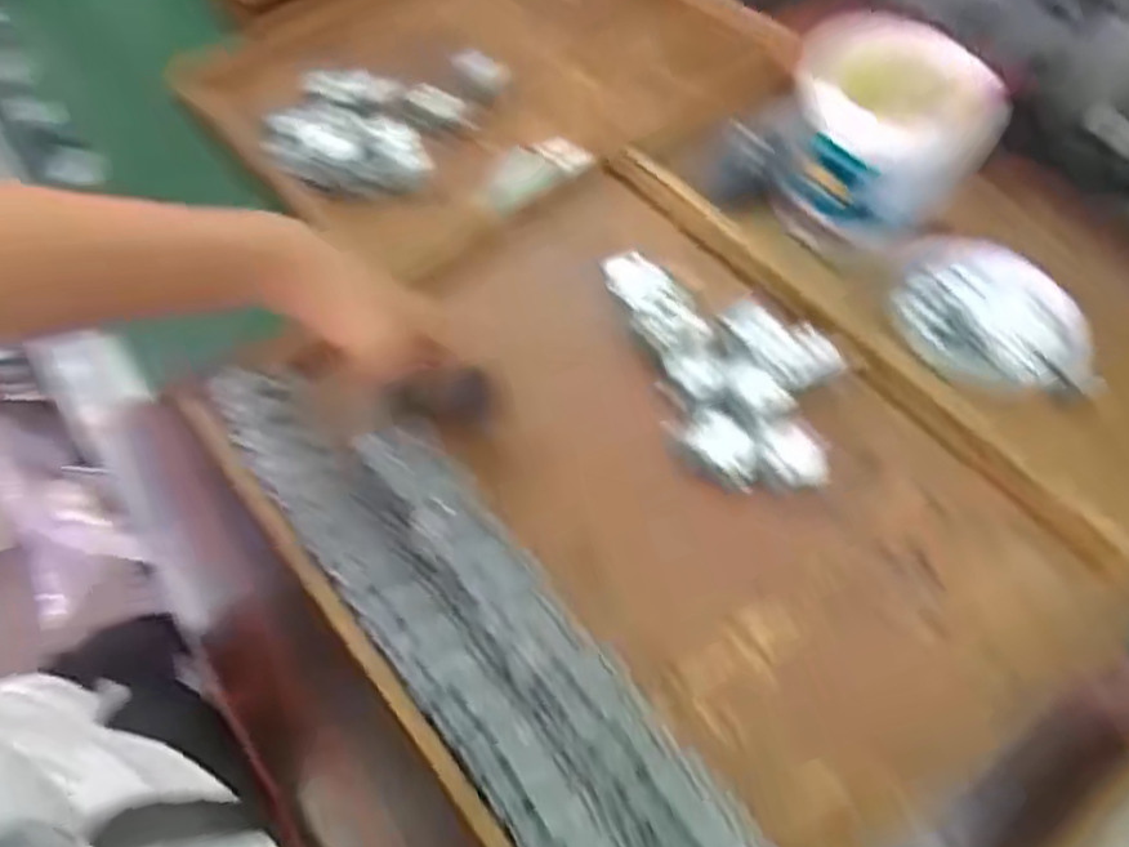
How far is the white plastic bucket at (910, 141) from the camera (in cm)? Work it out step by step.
Opposite edges: (868, 11), (868, 242)
Physical size ≈ 17.4 cm
Size in the image = 242 - 11 = 231 px
Focal length ≈ 810 px
Distance = focal length × physical size / size in the image = 810 × 17.4 / 231 = 61.0 cm
